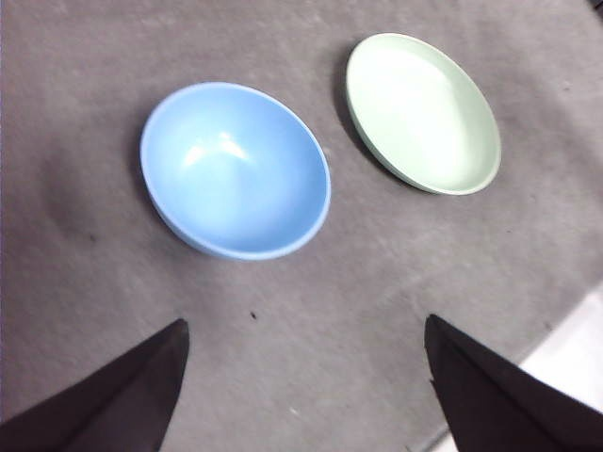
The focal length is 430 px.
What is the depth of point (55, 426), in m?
0.072
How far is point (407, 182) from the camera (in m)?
0.429
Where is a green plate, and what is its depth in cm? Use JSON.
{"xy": [424, 118], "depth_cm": 49.3}
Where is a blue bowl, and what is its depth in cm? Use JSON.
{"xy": [236, 169], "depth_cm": 35.3}
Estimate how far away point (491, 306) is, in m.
0.431
